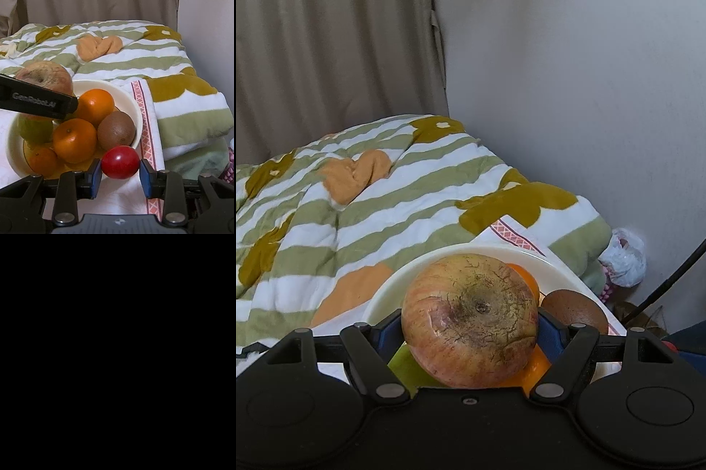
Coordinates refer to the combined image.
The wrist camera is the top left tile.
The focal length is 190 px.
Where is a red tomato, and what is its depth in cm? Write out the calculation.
Location: (120, 162)
Edge pixels: (120, 145), (120, 179)
Span in pixels = 179 − 145 = 34 px
Physical span ≈ 2.6 cm
Distance = focal length × physical span / span in pixels = 190 × 2.6 / 34 = 14.5 cm
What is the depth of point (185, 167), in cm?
49.6
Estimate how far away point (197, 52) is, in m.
0.96
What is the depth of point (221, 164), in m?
0.52
